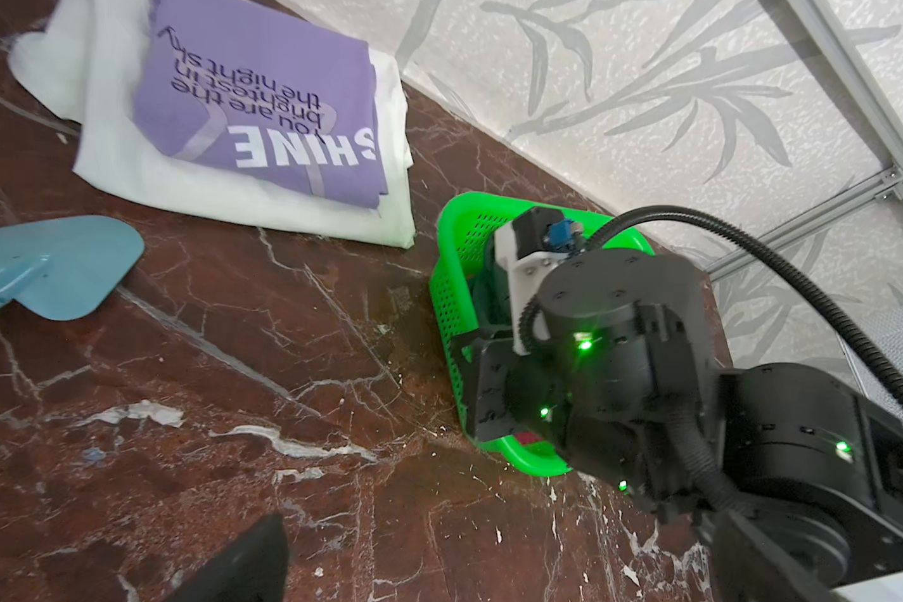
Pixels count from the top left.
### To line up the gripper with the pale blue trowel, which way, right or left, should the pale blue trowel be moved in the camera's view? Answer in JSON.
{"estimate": "right"}

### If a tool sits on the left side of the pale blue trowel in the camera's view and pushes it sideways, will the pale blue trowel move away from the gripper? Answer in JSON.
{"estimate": "no"}

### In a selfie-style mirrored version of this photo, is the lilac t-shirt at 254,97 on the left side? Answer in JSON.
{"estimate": "no"}

